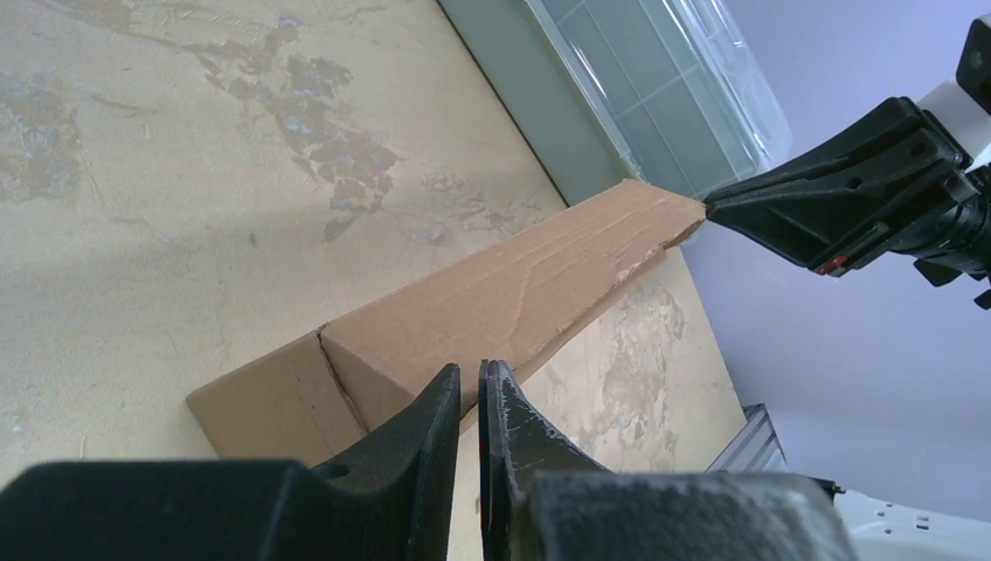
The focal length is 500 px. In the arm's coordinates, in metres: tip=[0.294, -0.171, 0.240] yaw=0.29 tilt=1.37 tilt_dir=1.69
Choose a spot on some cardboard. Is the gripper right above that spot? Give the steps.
Cardboard: pixel (500, 306)
Spot straight below the gripper: (250, 453)
Gap right in the picture ~ 0.027 m
Gap up in the picture ~ 0.035 m
Picture right, in the arm's axes = (cos(yaw), sin(yaw)) = (cos(0.29), sin(0.29)) = (0.958, 0.286)
Picture up, in the arm's axes = (-sin(yaw), cos(yaw)) = (-0.286, 0.958)
Move = gap right * picture right + gap up * picture up = 0.027 * (0.958, 0.286) + 0.035 * (-0.286, 0.958) = (0.016, 0.041) m
New position = tip + move = (0.294, -0.171) + (0.016, 0.041) = (0.310, -0.130) m
Distance to move = sqrt(0.016**2 + 0.041**2) = 0.044 m
Lined up (within 0.02 m)? 0.044 >= 0.02, so no
